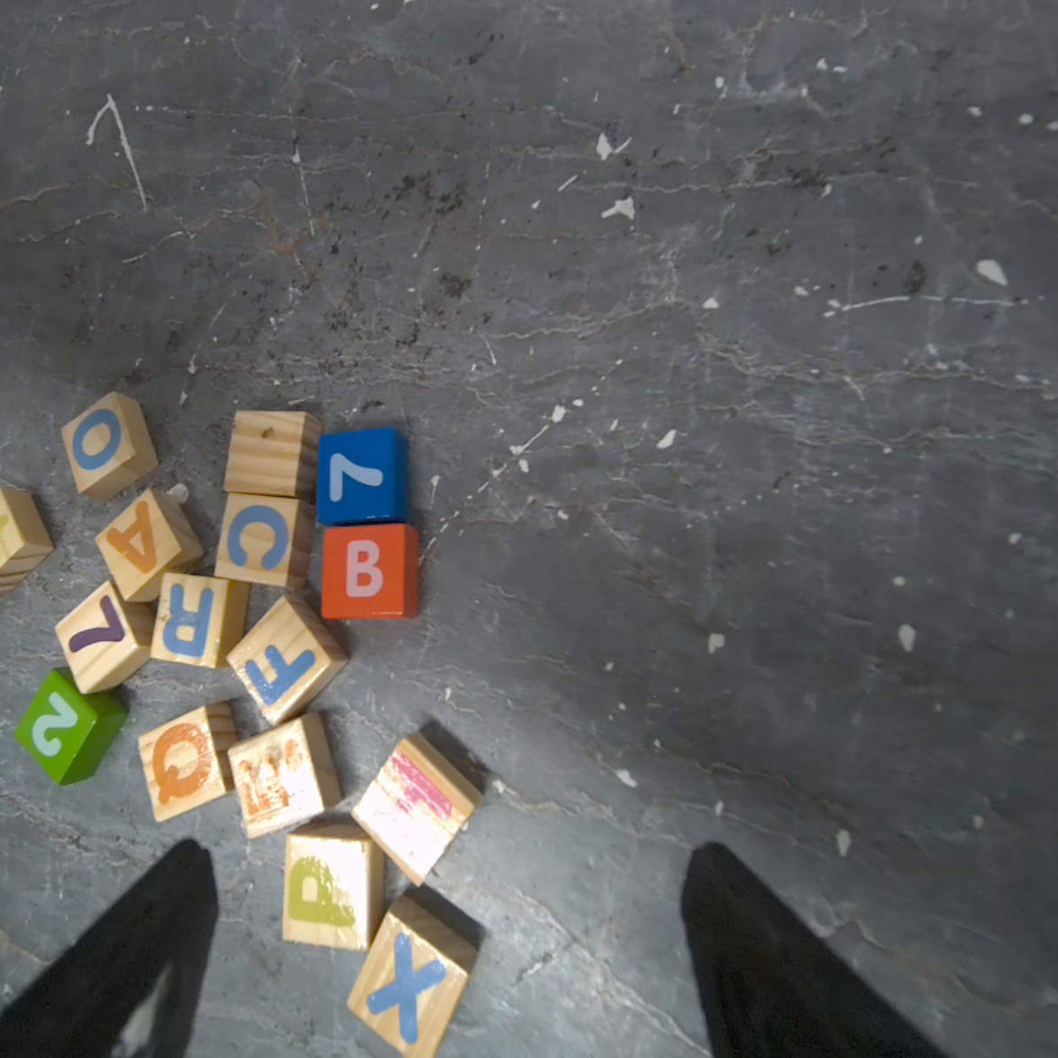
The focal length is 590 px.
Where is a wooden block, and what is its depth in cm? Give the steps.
Position in the image: (420, 802)
Edge pixels: (384, 850), (448, 762)
Size in the image = √((448 - 384)² + (850 - 762)²) = 109 px
Actual size ≈ 3.2 cm
Depth = focal length × actual size / size in the image = 590 × 3.2 / 109 = 17.3 cm
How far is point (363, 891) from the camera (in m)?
0.184
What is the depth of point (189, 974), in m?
0.086
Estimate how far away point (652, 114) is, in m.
0.211
